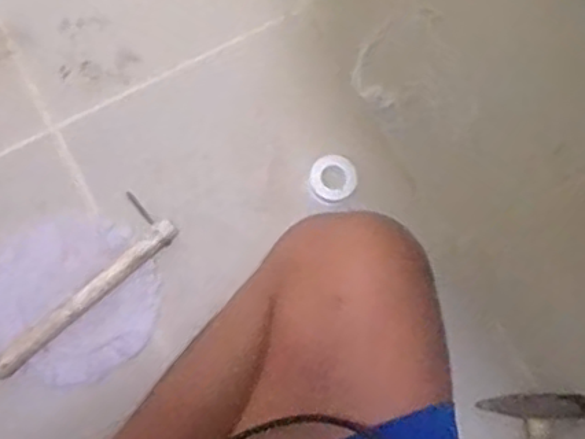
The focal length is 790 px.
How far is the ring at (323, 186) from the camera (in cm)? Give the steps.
Edge pixels: (308, 179), (358, 179)
Physical span ≈ 5.1 cm
Apparent span = 358 − 308 = 50 px
Depth = focal length × physical span ÷ apparent span = 790 × 5.1 ÷ 50 = 80.6 cm
